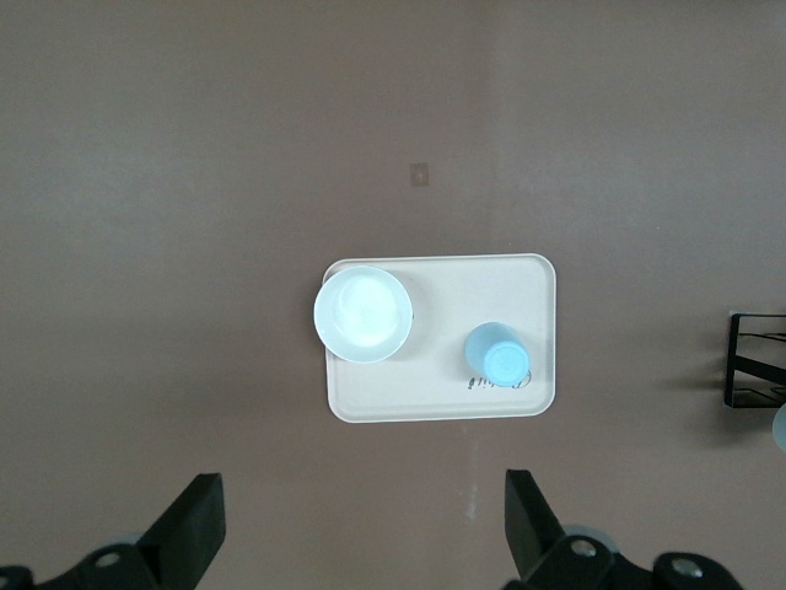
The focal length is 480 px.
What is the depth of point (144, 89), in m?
0.60
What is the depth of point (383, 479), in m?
0.66
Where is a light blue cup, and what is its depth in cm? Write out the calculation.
Pixel: (495, 353)
Opposite edges: (474, 370), (519, 340)
Apparent span = √((519 − 474)² + (370 − 340)²) = 54 px
Actual span ≈ 6.7 cm
Distance from the camera = focal length × actual span ÷ apparent span = 480 × 6.7 ÷ 54 = 59.6 cm
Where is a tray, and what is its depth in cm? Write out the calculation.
Pixel: (426, 381)
Opposite edges: (438, 257), (443, 418)
Apparent span = √((443 − 438)² + (418 − 257)²) = 161 px
Actual span ≈ 21.9 cm
Distance from the camera = focal length × actual span ÷ apparent span = 480 × 21.9 ÷ 161 = 65.3 cm
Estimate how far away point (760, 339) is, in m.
0.65
